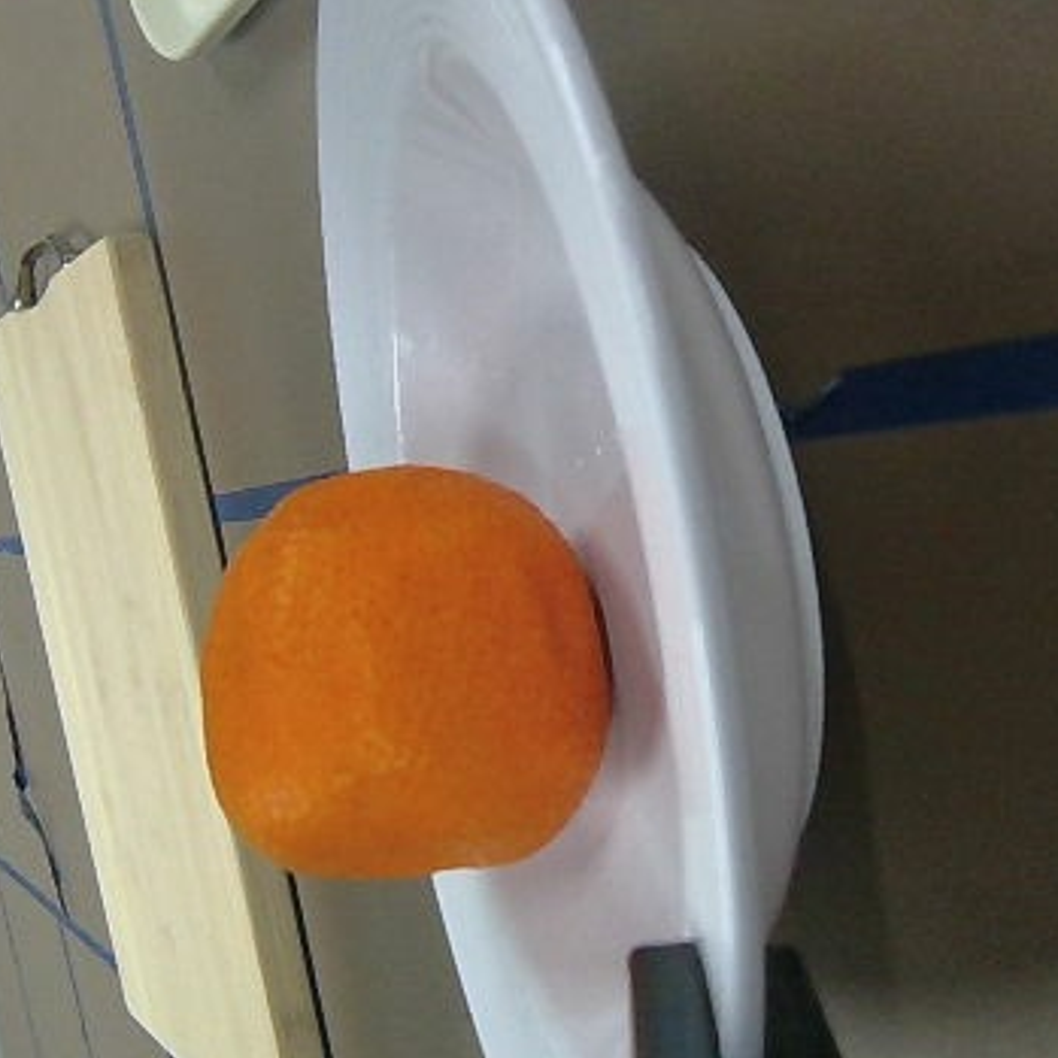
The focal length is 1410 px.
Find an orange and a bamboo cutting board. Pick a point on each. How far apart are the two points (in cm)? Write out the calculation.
Orange: at (407, 686), depth: about 19.8 cm
Bamboo cutting board: at (83, 368), depth: about 50.5 cm
Offset across the image: about 18.0 cm
Depth offset = 50.5 - 19.8 = 30.7 cm
Straight-line distance = sqrt(offset across the image^2 + depth offset^2) = sqrt(18.0^2 + 30.7^2) = 35.6 cm
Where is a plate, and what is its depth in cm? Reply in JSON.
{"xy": [535, 338], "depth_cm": 23.5}
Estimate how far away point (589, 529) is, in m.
0.234
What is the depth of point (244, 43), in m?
0.368
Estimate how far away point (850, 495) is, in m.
0.212
